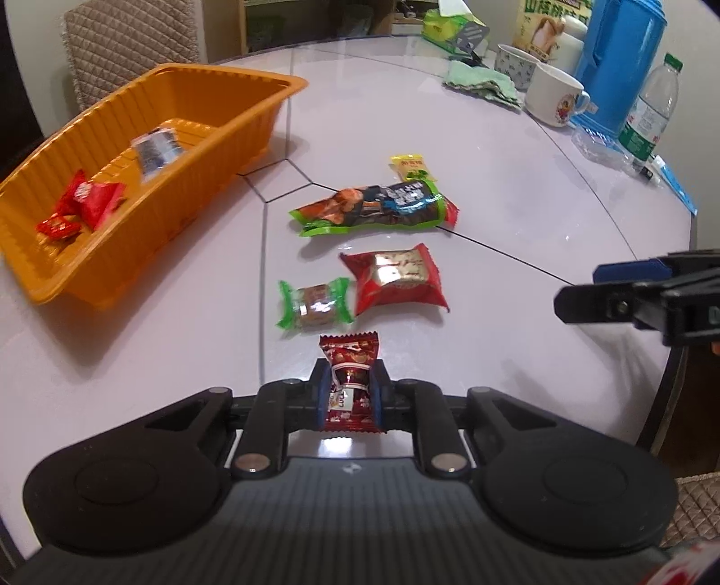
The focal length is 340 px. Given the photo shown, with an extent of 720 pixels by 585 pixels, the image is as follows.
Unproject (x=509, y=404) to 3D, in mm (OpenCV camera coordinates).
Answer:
(44, 33, 82)

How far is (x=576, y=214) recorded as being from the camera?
0.30 meters

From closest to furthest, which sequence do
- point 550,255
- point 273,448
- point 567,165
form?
point 273,448, point 550,255, point 567,165

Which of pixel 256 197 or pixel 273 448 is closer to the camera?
pixel 273 448

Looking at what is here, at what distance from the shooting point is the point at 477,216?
0.27 metres

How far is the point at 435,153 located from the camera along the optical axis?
1.049 feet

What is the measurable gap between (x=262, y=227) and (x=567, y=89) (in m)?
0.46

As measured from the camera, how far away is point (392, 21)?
0.97 m

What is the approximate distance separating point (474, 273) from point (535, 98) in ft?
1.21

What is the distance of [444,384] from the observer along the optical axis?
0.19m

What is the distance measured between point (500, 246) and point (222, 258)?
214 millimetres

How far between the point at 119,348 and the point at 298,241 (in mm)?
147

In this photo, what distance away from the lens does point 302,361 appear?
0.621ft

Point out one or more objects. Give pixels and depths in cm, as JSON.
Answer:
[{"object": "long green-edged snack bag", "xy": [369, 209], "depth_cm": 23.2}, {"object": "green-wrapped sweet", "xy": [315, 304], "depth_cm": 19.2}, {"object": "small yellow packet", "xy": [407, 168], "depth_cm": 27.7}, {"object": "orange tray", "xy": [149, 216], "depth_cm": 18.6}, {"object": "white table", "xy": [495, 225], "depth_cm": 26.7}, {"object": "red-and-gold wrapped cake", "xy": [398, 279], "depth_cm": 18.9}]

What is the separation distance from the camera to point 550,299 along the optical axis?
23.0 centimetres

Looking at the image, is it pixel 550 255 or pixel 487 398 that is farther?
pixel 550 255

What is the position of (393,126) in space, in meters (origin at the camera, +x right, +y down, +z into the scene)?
(0.047, -0.177, 0.344)

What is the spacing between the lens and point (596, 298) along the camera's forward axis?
133 millimetres
